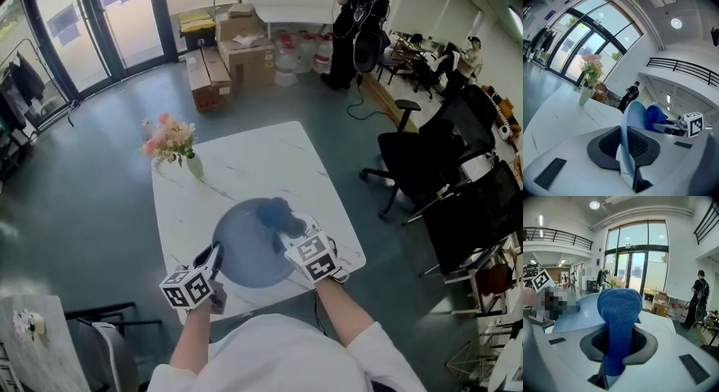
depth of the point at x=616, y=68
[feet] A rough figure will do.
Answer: 8 feet
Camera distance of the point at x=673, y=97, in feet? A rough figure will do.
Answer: 9 feet
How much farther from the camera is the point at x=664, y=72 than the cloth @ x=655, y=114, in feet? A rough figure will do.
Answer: 6 feet
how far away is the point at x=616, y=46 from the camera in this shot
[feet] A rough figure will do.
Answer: 7 feet
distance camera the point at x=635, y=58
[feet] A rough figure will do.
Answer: 8 feet
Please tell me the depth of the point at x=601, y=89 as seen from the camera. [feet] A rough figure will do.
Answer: 7 feet
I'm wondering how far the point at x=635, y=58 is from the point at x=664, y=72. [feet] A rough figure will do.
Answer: 5 feet
